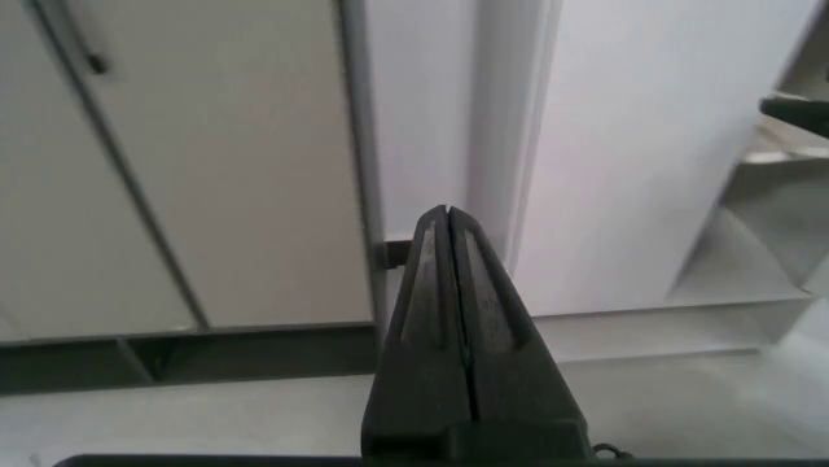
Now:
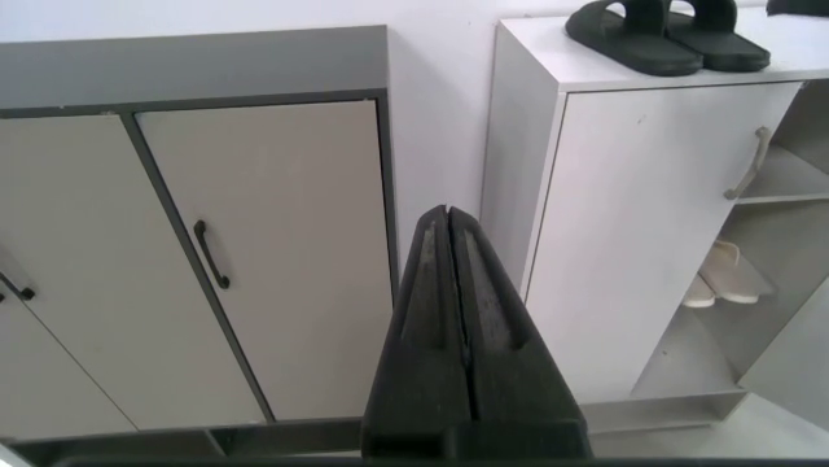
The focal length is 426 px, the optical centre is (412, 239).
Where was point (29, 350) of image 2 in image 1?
out of view
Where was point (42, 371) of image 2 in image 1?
out of view
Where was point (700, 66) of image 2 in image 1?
out of view
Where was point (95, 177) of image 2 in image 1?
out of view
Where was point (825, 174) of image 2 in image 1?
out of view
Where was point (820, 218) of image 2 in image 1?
out of view
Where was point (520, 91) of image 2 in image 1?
out of view
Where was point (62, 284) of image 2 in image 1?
out of view
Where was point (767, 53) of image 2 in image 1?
out of view
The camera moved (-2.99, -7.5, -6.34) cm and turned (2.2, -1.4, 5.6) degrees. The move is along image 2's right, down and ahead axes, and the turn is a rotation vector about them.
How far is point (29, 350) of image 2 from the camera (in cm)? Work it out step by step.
In image 1: out of view, so can't triangulate
Estimated depth ≈ 58.8 cm
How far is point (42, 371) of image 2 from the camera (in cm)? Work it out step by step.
In image 1: out of view, so can't triangulate
Estimated depth ≈ 61.6 cm
